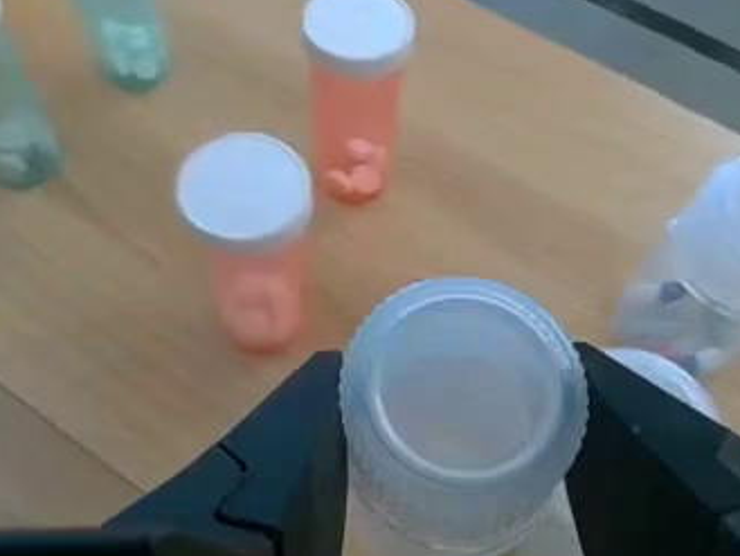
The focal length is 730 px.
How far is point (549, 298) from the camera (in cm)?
20.6
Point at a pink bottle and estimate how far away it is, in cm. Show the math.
Location: (358, 19)
Edges: (311, 93), (399, 93)
Size in pixels = 399 − 311 = 88 px
True size ≈ 2.2 cm
Distance = focal length × true size ÷ size in pixels = 730 × 2.2 ÷ 88 = 18.3 cm
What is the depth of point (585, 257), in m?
0.215
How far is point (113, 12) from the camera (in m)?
0.207
